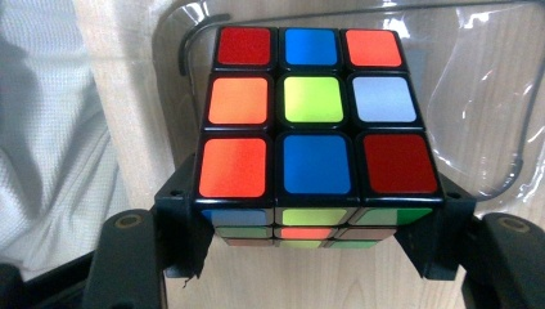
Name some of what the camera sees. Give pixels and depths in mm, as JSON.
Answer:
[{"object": "scrambled colour cube", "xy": [315, 129], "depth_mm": 72}]

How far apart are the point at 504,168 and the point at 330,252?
0.108m

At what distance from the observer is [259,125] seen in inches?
2.85

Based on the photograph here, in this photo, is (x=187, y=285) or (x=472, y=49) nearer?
(x=472, y=49)

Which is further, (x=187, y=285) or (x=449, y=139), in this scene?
(x=187, y=285)

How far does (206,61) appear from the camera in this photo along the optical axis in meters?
0.126

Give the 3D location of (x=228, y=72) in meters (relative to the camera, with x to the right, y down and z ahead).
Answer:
(-0.013, -0.023, 0.080)

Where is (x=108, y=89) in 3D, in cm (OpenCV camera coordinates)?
(-7.5, -3.0, 12.8)

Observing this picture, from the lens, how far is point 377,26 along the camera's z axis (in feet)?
0.405

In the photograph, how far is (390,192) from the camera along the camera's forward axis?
0.064 meters

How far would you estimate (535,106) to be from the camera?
141 mm

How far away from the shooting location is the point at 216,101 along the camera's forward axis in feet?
0.249

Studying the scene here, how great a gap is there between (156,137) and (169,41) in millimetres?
45

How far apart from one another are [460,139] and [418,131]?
0.097 meters

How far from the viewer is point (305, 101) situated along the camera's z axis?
0.076 m

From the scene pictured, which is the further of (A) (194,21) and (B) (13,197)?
(B) (13,197)

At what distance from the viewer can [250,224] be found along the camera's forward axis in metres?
0.075
